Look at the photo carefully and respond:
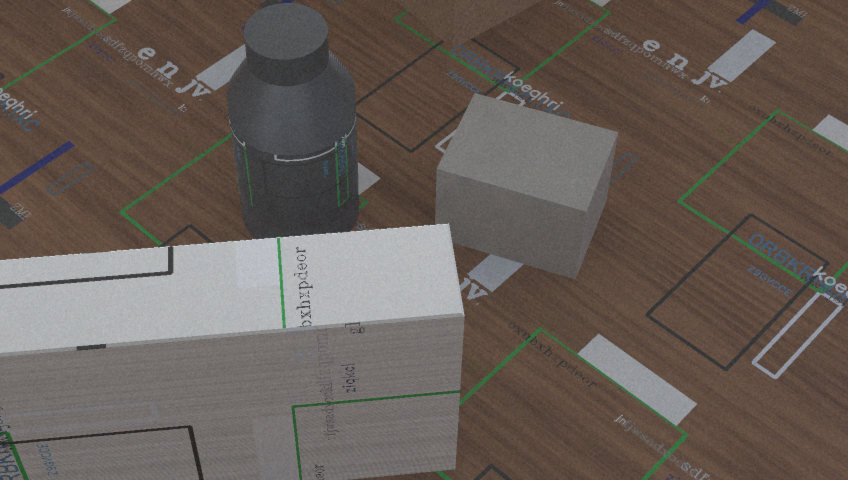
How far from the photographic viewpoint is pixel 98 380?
42.7 centimetres

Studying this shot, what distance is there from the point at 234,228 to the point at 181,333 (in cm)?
15.2

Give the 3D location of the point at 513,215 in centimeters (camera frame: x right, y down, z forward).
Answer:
(3.5, -0.9, 53.6)

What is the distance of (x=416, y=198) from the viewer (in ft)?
1.894

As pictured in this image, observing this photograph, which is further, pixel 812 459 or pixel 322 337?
pixel 812 459

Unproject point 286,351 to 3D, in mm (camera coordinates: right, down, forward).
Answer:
(-42, 34, 427)

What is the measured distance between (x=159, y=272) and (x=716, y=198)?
25.3cm

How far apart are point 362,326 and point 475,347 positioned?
0.378ft

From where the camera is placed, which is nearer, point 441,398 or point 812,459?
point 441,398

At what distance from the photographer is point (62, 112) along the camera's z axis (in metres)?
0.606

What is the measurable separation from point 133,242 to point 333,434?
0.142 metres

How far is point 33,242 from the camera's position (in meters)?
0.560

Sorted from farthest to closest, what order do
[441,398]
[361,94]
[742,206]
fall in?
[361,94] → [742,206] → [441,398]

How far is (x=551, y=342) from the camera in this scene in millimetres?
532

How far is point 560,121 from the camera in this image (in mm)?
549

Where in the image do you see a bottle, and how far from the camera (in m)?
(293, 127), 0.504 m

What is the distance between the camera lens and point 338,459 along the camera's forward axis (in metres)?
0.480

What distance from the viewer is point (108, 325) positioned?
16.50 inches
